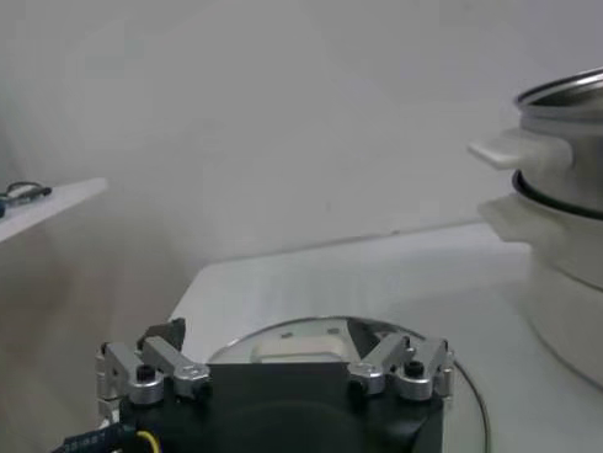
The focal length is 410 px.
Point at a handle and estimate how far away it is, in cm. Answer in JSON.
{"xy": [522, 150], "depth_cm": 29.2}
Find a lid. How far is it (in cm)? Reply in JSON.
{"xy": [307, 344], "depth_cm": 34.1}
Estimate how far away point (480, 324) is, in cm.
41.8
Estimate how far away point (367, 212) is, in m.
0.68
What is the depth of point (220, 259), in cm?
75.9
